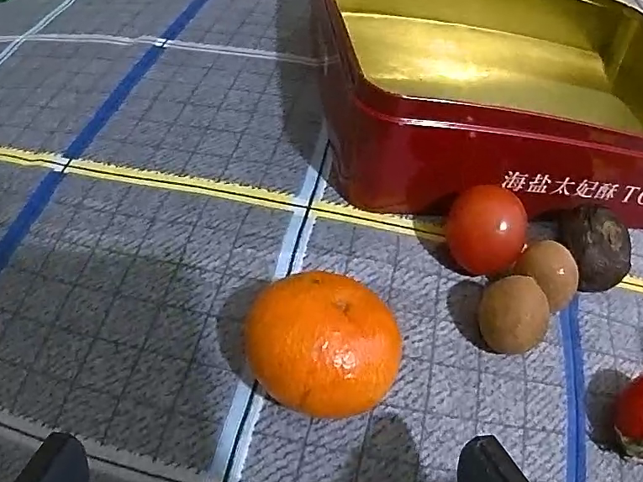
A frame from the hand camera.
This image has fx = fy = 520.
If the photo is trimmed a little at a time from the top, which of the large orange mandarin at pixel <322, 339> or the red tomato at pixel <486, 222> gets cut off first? The red tomato.
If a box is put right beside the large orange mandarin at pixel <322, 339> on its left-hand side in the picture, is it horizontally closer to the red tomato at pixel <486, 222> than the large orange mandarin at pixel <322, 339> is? No.
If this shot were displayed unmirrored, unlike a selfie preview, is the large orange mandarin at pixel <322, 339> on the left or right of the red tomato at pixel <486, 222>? Left.
